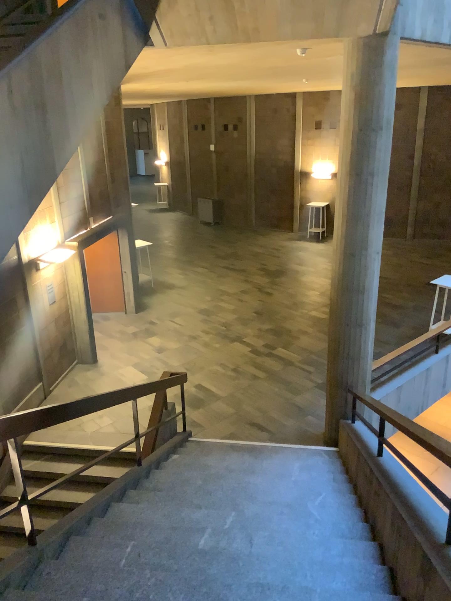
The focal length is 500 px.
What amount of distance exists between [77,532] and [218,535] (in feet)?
2.97

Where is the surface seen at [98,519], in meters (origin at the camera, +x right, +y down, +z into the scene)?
(-0.86, 1.54, 3.41)

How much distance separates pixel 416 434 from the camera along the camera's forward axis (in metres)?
2.74

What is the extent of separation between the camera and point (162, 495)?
397 centimetres

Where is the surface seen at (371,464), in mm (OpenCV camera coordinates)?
(1092, 1274, 3707)

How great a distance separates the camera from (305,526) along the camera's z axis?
3436 mm

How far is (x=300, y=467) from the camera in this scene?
493cm

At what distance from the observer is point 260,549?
3053 mm

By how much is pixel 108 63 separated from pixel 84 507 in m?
3.53

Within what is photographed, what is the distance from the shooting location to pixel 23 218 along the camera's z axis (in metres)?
2.91

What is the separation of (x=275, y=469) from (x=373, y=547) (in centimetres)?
175

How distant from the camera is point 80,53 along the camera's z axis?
360cm

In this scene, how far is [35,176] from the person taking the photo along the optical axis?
2.98 m

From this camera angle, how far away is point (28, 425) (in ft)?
8.52

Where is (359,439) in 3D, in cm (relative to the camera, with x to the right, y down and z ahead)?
(115, 124, 423)

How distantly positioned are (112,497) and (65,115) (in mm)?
2818

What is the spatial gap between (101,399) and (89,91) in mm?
2336
